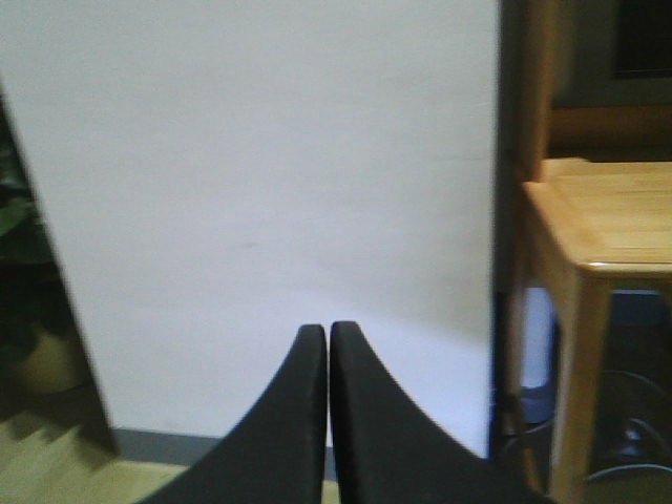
Measured in 3D, the distance from the spot at <505, 92> to the spot at <46, 306> is 4.2 feet.
Along the camera's viewing axis, the spot at <61, 56> is 3.0 feet out.
The camera's distance to the spot at <77, 440> comes out to 4.8 feet.
The real-world distance between the spot at <64, 448> and the spot at <620, 369> is approximately 5.1 feet.
Out of the spot at <524, 184> and the spot at <64, 448>, closest to the camera is the spot at <524, 184>.
The distance of the spot at <524, 184> from the spot at <77, 440> is about 4.4 feet.
